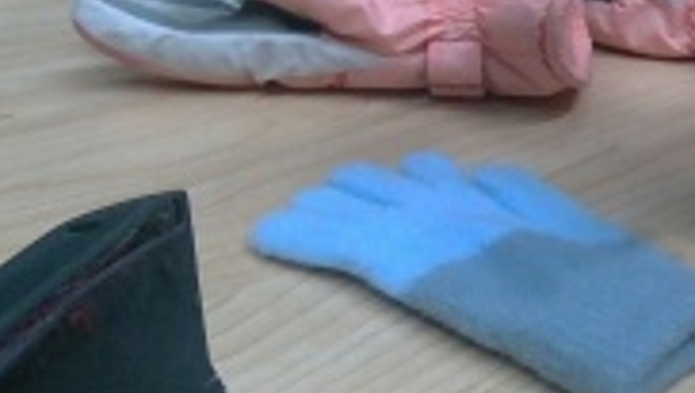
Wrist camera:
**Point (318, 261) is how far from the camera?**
roughly 236 mm

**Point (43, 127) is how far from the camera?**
roughly 326 mm

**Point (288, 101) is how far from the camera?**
roughly 345 mm

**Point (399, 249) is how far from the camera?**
roughly 228 mm

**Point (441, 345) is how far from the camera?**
roughly 206 mm

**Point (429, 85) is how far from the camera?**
roughly 333 mm

